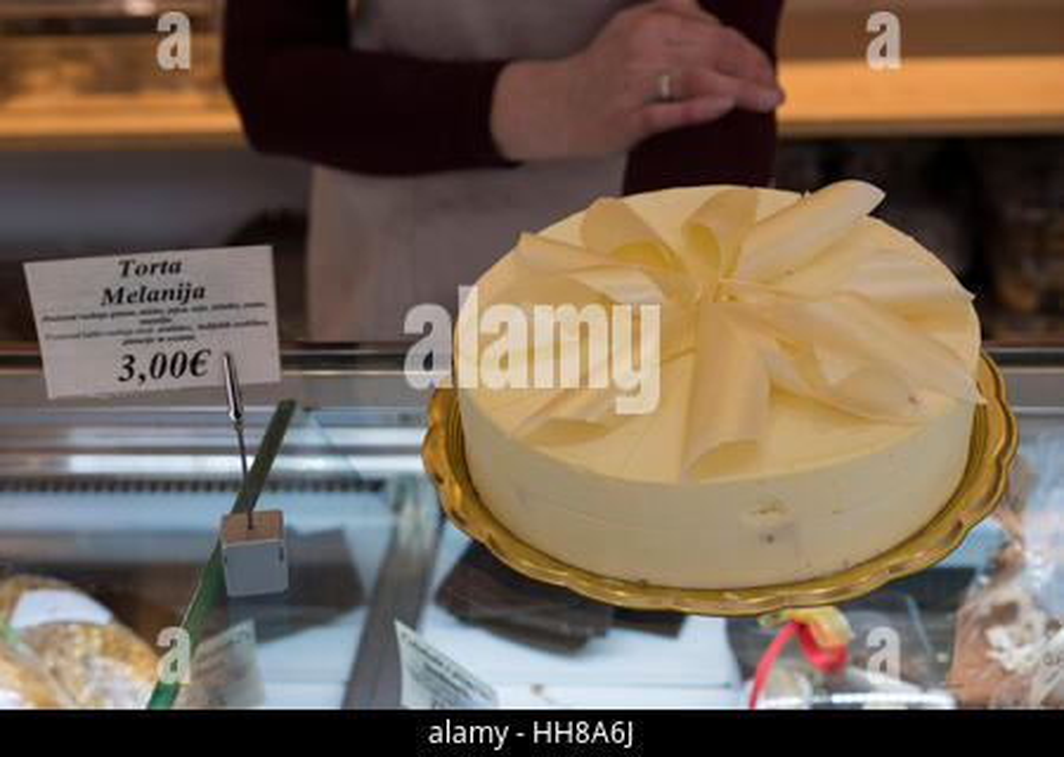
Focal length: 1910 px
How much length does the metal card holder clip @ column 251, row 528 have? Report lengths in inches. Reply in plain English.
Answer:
At full length, the metal card holder clip @ column 251, row 528 measures close to 5 inches.
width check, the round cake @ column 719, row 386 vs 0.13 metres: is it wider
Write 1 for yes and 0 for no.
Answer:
1
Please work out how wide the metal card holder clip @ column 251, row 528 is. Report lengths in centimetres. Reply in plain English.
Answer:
The metal card holder clip @ column 251, row 528 has a width of 3 centimetres.
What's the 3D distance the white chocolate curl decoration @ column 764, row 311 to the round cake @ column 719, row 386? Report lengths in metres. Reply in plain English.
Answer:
Going straight from the white chocolate curl decoration @ column 764, row 311 to the round cake @ column 719, row 386 covers 0.05 metres.
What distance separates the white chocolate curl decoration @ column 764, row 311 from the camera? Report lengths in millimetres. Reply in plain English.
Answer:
Along the camera's viewing axis, the white chocolate curl decoration @ column 764, row 311 is 896 millimetres out.
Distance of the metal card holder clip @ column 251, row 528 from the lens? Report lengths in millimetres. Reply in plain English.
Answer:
In this image, the depth of the metal card holder clip @ column 251, row 528 is roughly 993 millimetres.
